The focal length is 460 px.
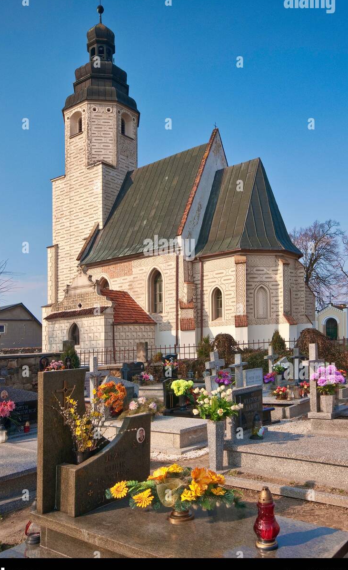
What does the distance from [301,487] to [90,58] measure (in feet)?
104

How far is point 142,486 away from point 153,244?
67.7 feet

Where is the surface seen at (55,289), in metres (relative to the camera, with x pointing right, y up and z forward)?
(-7.74, -0.25, 30.05)

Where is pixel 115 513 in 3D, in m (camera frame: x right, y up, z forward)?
(-0.54, -2.13, 4.35)

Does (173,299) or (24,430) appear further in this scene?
(173,299)

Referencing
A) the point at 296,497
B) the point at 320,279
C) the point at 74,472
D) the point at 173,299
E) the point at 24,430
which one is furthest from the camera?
the point at 320,279

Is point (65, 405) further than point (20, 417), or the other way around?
point (20, 417)

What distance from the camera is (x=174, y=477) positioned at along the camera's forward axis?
15.1ft

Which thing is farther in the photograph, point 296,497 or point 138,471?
point 296,497

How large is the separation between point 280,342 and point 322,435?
13.5m

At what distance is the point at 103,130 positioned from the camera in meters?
29.3

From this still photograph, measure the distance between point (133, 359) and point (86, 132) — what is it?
15715 mm

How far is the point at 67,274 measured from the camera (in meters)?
29.4

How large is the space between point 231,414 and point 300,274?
59.2ft

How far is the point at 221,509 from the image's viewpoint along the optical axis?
432cm

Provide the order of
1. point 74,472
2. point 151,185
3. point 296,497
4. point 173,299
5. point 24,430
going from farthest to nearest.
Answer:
1. point 151,185
2. point 173,299
3. point 24,430
4. point 296,497
5. point 74,472

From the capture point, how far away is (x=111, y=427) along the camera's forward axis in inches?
379

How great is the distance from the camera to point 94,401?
604 centimetres

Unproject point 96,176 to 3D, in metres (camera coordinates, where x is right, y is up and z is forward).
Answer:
(-4.92, 6.90, 28.85)

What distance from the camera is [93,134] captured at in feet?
96.3

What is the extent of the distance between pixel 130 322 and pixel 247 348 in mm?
5892

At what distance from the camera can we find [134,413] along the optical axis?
32.7 feet
